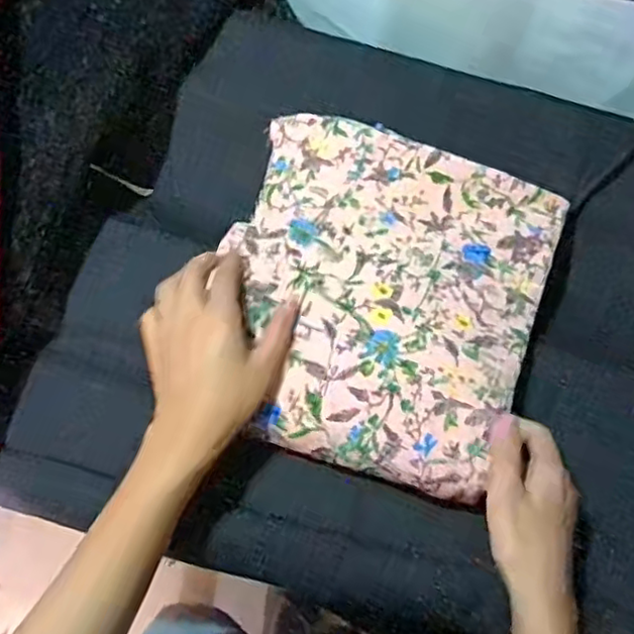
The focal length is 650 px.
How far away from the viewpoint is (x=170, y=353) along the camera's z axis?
44.6 centimetres

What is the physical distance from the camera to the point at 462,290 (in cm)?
49.9

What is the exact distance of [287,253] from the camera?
50.1 centimetres

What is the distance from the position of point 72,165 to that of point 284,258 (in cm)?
17.7

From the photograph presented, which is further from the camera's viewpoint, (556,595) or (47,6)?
(47,6)

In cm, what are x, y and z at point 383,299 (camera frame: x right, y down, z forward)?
(4.9, -1.3, 48.2)

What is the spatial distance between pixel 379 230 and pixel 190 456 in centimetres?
22.8

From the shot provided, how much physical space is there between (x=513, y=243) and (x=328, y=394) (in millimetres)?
199

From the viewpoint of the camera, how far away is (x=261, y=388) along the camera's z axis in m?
0.445

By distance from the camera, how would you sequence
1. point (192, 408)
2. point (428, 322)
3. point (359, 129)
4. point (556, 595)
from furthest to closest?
point (359, 129) → point (428, 322) → point (192, 408) → point (556, 595)

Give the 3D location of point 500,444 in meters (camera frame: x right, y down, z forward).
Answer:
(0.117, 0.082, 0.418)

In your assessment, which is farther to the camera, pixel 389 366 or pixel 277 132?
pixel 277 132

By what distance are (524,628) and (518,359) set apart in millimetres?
178

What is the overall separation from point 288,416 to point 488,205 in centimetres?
23.9

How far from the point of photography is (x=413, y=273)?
0.500 metres

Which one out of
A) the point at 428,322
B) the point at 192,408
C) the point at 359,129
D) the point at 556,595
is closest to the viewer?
the point at 556,595

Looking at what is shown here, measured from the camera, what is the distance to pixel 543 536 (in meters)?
0.397

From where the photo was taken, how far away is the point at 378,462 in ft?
1.473

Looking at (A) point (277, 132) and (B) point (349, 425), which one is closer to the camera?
(B) point (349, 425)

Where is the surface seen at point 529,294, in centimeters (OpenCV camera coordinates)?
(16.4, -1.8, 50.5)

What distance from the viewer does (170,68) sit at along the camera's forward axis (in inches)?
22.75

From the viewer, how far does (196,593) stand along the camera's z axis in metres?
1.189

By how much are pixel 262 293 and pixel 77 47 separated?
26.3 centimetres
